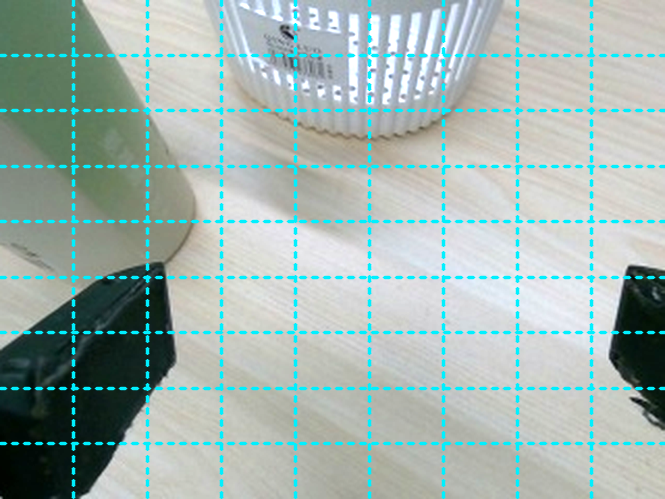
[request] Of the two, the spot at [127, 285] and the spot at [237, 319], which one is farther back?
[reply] The spot at [237, 319]
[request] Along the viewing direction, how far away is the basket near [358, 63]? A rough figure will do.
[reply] 201mm
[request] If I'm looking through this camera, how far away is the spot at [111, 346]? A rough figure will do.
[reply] 71mm
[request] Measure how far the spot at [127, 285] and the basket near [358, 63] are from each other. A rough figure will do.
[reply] 158mm
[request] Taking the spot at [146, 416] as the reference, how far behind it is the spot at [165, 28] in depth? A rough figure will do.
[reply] 102mm
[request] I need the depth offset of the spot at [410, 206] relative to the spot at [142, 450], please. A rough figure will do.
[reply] 46mm
